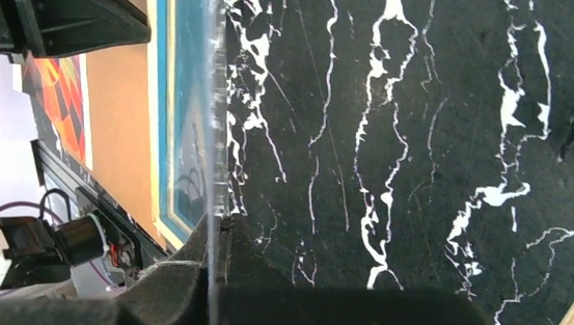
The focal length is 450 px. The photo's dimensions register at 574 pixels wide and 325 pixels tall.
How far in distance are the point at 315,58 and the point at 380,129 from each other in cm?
5.6

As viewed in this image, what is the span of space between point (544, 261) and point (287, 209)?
6.21 inches

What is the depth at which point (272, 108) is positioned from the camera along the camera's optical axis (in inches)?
11.63

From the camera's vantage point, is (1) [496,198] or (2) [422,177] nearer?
(1) [496,198]

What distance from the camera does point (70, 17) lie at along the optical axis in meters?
0.307

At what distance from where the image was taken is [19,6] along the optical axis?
0.281 m

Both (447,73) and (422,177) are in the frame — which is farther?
(422,177)

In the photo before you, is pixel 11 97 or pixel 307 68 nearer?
pixel 307 68

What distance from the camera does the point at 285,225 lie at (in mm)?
318

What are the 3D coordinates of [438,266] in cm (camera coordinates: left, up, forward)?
(-7.6, -5.3, 23.5)

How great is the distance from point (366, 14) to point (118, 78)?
30.6 centimetres

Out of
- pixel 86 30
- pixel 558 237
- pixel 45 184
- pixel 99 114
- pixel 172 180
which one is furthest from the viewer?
pixel 45 184

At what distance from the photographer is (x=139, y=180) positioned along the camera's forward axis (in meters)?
0.472

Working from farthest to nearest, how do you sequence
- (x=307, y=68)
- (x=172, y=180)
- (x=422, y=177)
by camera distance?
(x=172, y=180) > (x=307, y=68) > (x=422, y=177)

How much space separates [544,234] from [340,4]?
0.466 feet

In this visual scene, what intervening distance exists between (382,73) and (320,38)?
44 millimetres

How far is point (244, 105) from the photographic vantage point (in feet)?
1.038

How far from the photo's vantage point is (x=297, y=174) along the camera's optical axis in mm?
294

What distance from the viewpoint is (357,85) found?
0.242m

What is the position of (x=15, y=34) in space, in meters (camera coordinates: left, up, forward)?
(0.186, 0.087, 0.290)

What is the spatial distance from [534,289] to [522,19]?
11.3 cm

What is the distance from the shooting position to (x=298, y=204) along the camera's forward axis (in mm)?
302

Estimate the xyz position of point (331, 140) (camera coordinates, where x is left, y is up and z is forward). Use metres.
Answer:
(-0.025, 0.013, 0.266)
